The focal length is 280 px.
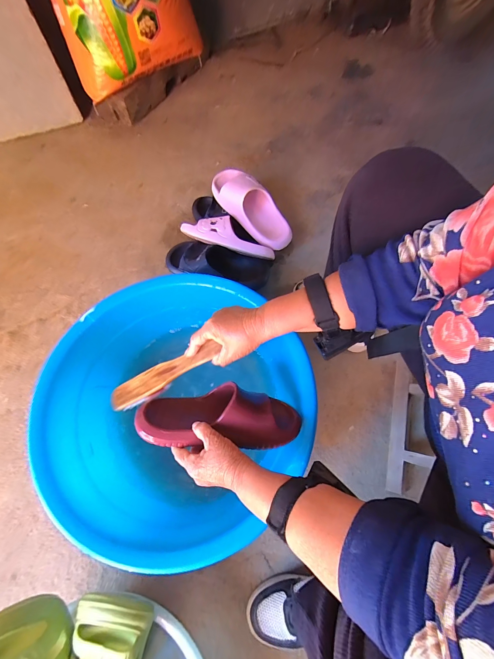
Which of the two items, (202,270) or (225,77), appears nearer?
(202,270)

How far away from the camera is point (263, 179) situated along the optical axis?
857 mm

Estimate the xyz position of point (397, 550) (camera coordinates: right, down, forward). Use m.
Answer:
(0.115, 0.169, 0.211)

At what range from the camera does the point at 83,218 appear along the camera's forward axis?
0.815 m

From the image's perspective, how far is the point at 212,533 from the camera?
1.304 ft

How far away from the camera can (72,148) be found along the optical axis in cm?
88.5

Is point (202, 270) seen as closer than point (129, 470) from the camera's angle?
No

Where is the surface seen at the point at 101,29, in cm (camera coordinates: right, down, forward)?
(-38.2, -78.9, 72.6)

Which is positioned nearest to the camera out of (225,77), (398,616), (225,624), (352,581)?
(398,616)

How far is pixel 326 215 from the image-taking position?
2.653ft

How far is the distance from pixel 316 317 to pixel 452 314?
134 mm

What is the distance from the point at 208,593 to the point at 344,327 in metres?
0.530

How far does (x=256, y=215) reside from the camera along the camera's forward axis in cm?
66.8

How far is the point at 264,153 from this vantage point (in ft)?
2.896

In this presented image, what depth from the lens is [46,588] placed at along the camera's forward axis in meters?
0.504

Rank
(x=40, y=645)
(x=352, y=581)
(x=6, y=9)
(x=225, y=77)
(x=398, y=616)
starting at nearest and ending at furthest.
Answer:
(x=398, y=616) < (x=352, y=581) < (x=40, y=645) < (x=6, y=9) < (x=225, y=77)

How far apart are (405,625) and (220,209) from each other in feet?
2.466

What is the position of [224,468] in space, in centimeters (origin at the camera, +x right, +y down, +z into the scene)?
(-2.7, 17.4, 34.4)

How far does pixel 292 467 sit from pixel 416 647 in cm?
24.1

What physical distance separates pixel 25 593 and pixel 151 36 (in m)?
1.322

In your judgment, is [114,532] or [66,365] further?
[66,365]

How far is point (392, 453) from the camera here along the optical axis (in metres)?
0.550

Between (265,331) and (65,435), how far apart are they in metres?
0.401
